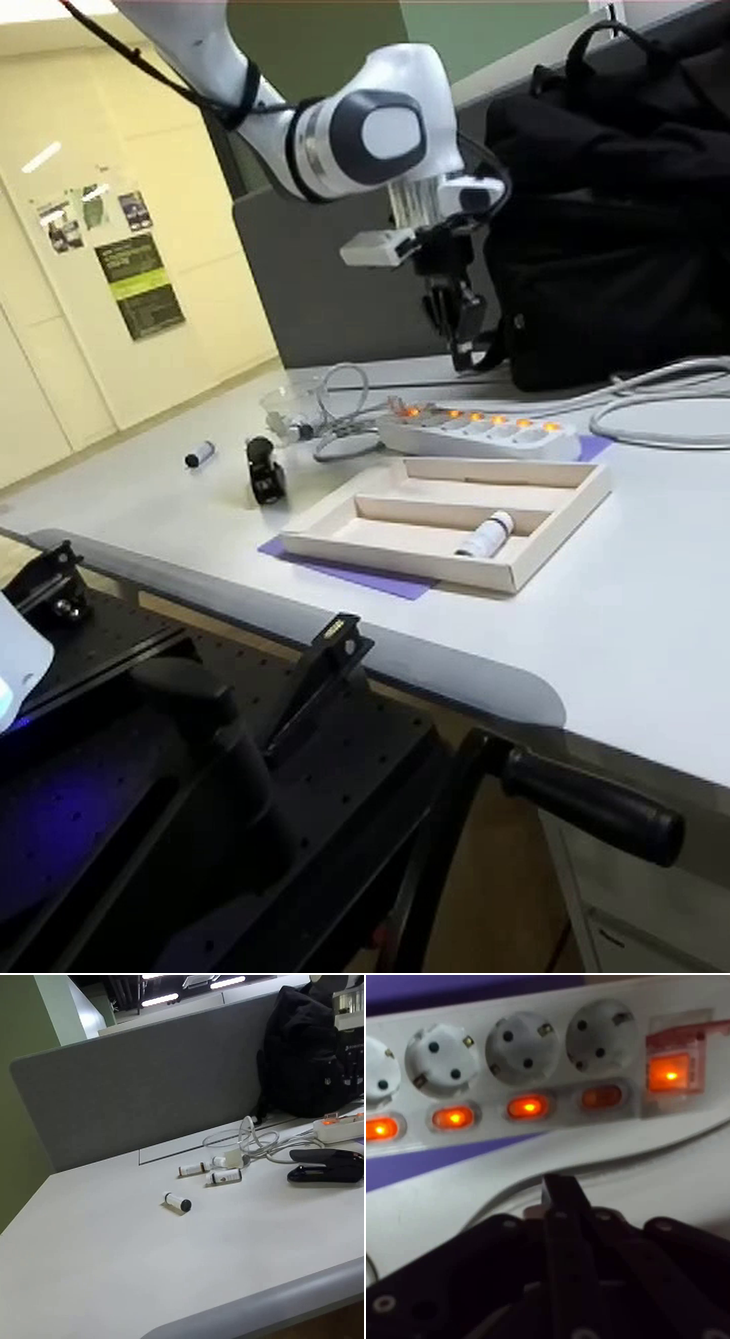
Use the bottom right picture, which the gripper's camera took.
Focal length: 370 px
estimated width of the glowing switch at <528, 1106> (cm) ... 1.4
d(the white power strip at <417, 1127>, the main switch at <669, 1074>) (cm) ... 14.3
